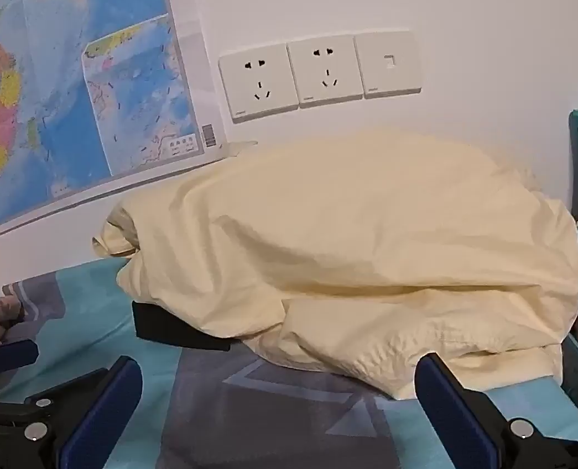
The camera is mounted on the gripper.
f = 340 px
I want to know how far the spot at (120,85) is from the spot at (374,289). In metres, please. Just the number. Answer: 0.378
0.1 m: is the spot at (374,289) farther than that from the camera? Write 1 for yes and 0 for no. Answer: 1
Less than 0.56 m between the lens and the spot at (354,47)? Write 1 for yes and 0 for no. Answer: 1
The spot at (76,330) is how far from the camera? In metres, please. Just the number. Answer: 0.359
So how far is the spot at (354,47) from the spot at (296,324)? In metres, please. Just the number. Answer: 0.339
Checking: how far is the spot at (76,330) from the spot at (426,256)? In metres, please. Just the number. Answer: 0.404
